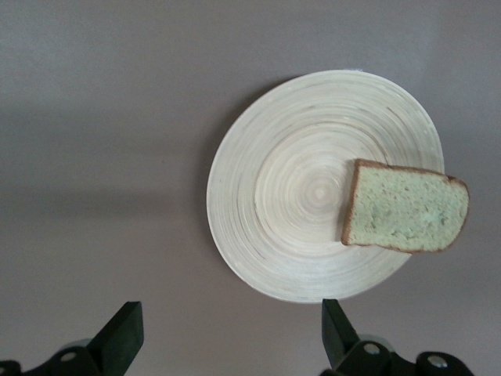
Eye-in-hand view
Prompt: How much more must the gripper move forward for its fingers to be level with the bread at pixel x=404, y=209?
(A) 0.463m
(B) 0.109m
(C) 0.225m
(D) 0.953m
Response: C

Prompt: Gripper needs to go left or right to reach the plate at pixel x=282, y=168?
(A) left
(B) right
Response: B

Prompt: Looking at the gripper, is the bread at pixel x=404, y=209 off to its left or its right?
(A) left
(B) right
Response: B

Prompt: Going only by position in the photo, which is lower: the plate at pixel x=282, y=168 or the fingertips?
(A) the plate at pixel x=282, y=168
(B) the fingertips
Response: B

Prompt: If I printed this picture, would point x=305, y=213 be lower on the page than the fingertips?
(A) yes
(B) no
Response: B

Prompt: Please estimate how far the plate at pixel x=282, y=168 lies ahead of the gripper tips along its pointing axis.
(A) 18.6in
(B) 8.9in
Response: B

